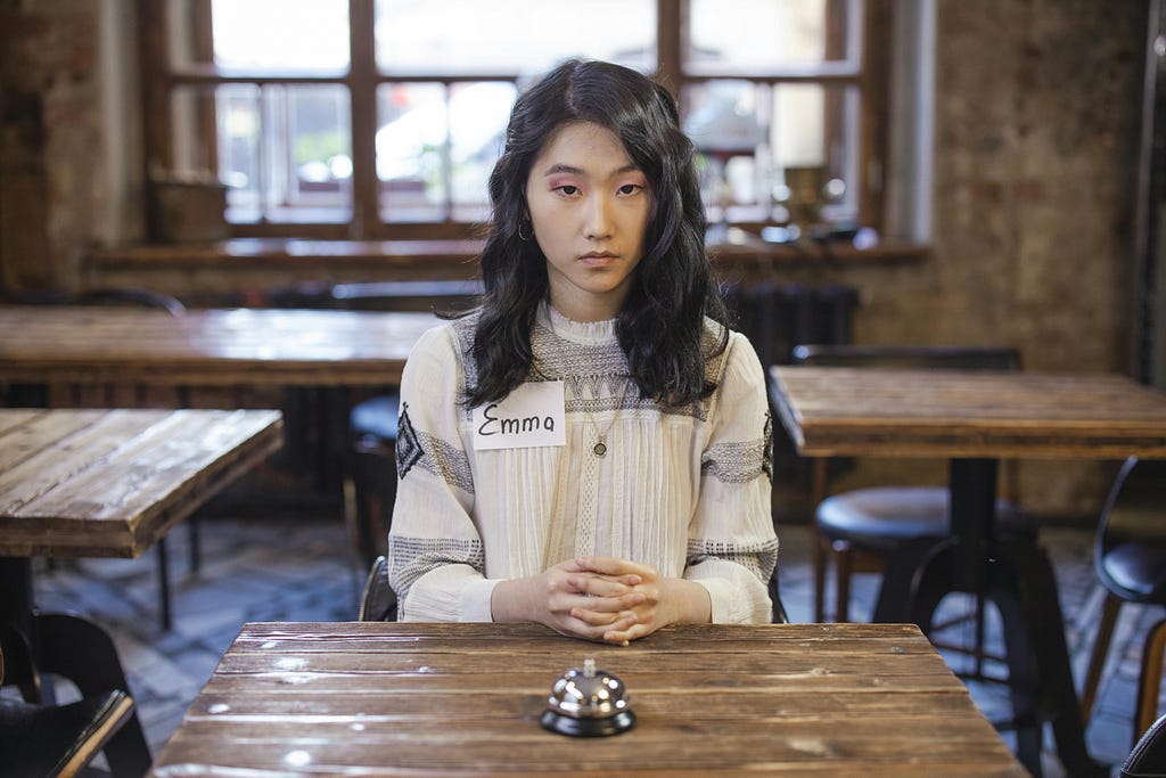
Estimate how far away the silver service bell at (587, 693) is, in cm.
102.7
